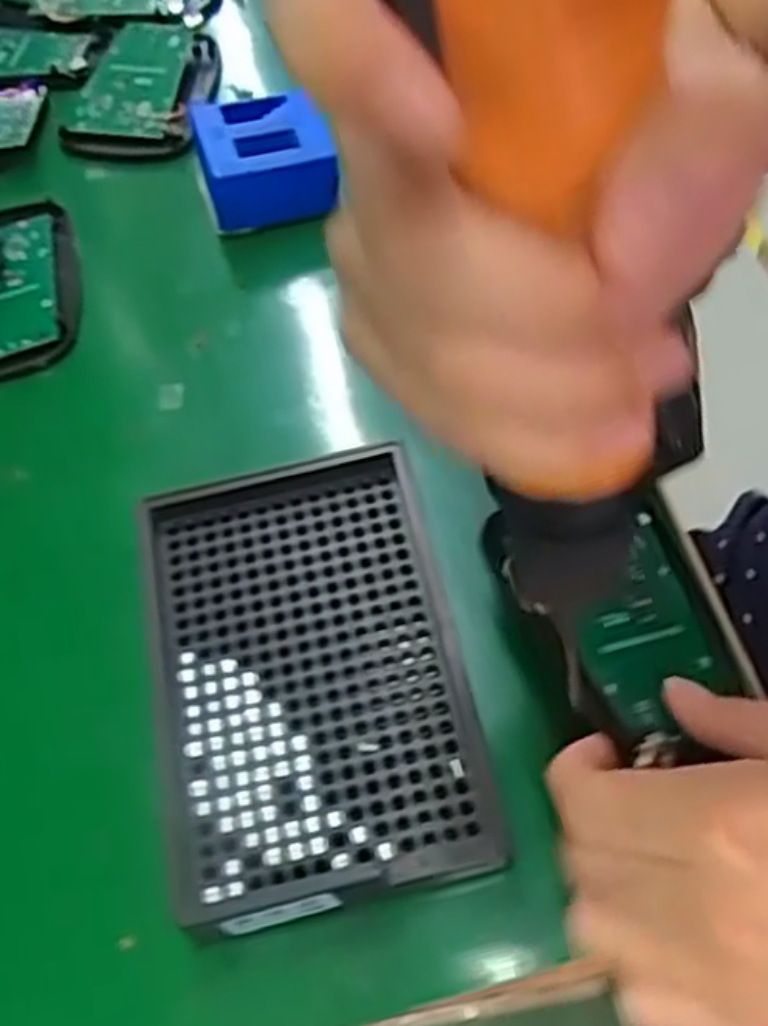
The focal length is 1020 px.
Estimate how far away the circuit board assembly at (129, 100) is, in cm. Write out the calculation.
Edge pixels: (76, 93), (215, 93)
Real size ≈ 6.7 cm
Size in the image = 215 − 76 = 139 px
Depth = focal length × real size ÷ size in the image = 1020 × 6.7 ÷ 139 = 49.2 cm
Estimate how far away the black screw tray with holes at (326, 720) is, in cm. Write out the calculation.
Edge pixels: (248, 475), (348, 900)
Real size ≈ 13.2 cm
Size in the image = √((348 − 248)² + (900 − 475)²) = 437 px
Depth = focal length × real size ÷ size in the image = 1020 × 13.2 ÷ 437 = 30.8 cm
